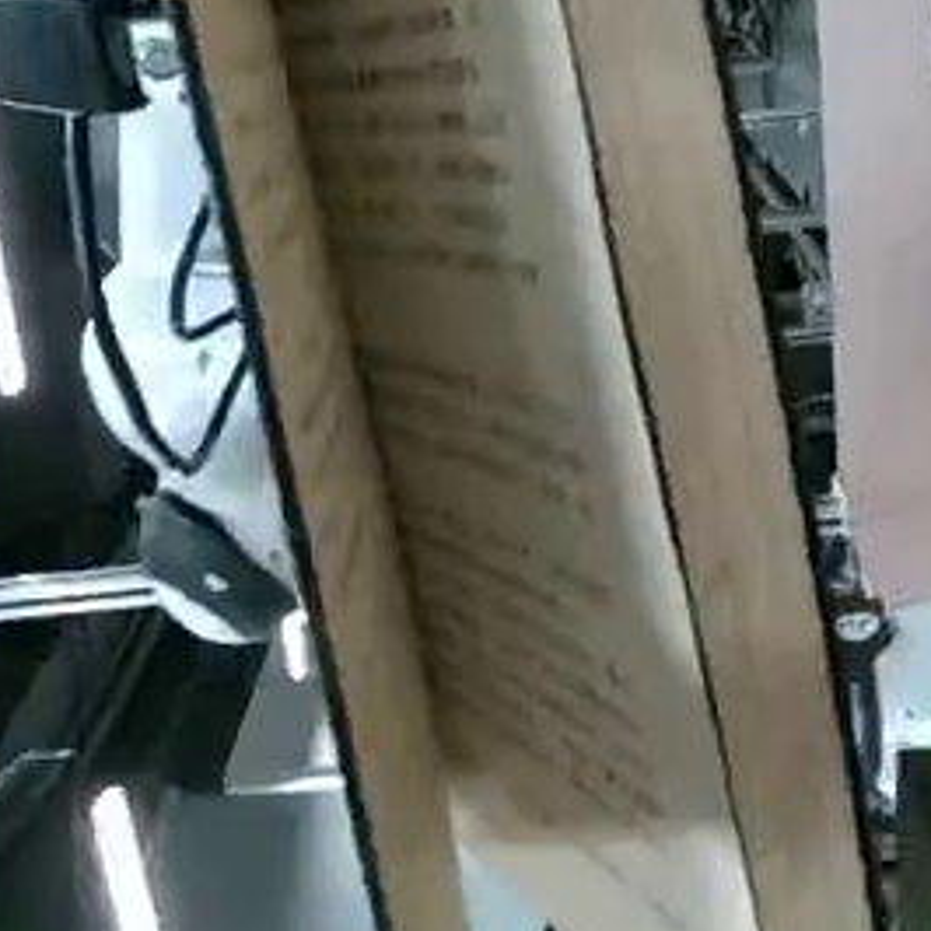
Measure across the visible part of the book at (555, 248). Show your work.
Actual span ≈ 5.7 cm
Endpoints: (246, 315), (742, 208)
Span in the image = √((742 − 246)² + (315 − 208)²) = 507 px
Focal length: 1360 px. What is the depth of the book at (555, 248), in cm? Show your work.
Distance = focal length × actual span / span in the image = 1360 × 5.7 / 507 = 15.3 cm
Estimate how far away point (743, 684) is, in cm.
14.5
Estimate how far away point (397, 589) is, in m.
0.199
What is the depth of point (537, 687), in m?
0.182
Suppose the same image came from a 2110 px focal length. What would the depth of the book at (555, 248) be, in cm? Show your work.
Distance = focal length × actual span / span in the image = 2110 × 5.7 / 507 = 23.7 cm
